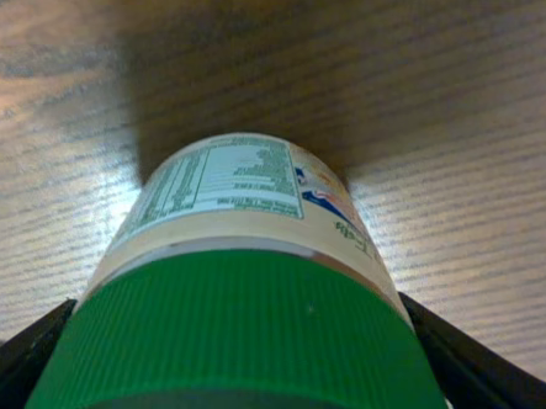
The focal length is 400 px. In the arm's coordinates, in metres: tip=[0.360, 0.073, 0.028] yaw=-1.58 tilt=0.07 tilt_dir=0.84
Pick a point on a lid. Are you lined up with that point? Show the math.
Lid: at (223, 327)
Where the gripper would land: (233, 246)
Error right in the picture ≈ 0.002 m
Error up in the picture ≈ 0.030 m, after correcting for the viewing angle (in raw pixels, the point is below the landing spot)
Picture right, in the arm's axes = (cos(yaw), sin(yaw)) = (cos(-1.58), sin(-1.58)) = (-0.009, -1.000)
Picture up, in the arm's axes = (-sin(yaw), cos(yaw)) = (1.000, -0.009)
Move = error right × picture right + error up × picture up = 0.002 × (-0.009, -1.000) + 0.030 × (1.000, -0.009) = (0.030, -0.002) m
Target = tip + move = (0.360, 0.073) + (0.030, -0.002) = (0.390, 0.071) m
Length of the move = √(0.030² + (-0.002)²) = 0.030 m
Lined up (within 0.02 m)? 0.030 ≥ 0.02, so no
